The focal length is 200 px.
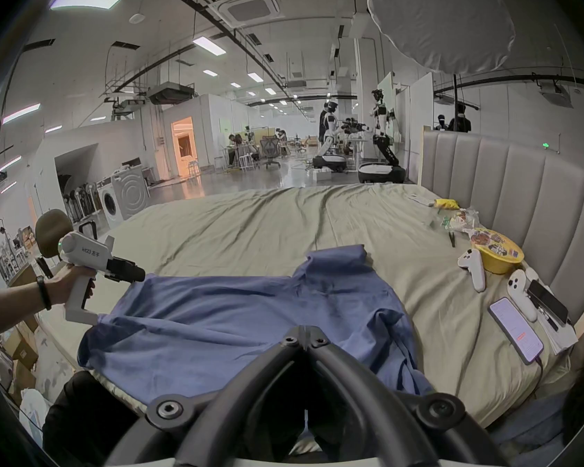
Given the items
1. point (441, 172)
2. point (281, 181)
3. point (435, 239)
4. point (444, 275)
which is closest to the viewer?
point (444, 275)

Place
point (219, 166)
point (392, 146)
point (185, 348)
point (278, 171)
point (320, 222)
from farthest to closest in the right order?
point (219, 166), point (278, 171), point (392, 146), point (320, 222), point (185, 348)

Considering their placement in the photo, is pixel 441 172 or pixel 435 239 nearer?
pixel 435 239

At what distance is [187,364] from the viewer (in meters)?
0.239

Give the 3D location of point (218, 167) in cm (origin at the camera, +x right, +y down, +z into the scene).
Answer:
(-270.9, -242.8, 670.9)

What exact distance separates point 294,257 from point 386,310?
10.54 inches

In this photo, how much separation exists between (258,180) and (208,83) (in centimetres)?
549.5

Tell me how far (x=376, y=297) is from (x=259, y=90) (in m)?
8.537

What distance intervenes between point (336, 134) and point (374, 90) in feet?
4.882

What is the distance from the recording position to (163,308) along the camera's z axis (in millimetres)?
342

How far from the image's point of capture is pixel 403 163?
320.6 cm

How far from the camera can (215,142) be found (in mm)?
6516

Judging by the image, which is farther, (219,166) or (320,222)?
(219,166)

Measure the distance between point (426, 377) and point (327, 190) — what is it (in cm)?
95.2

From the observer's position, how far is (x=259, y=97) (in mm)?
6587

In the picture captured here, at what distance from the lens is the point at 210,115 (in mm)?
5952

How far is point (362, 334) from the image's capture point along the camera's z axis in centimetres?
24.9

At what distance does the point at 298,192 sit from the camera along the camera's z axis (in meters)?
1.013

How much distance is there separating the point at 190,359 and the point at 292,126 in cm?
758.7

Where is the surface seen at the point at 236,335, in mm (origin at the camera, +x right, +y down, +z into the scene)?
(-95, 168, 293)

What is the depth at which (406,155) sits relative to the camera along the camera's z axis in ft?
9.937

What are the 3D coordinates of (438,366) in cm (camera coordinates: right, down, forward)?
(21.4, 19.5, 19.0)
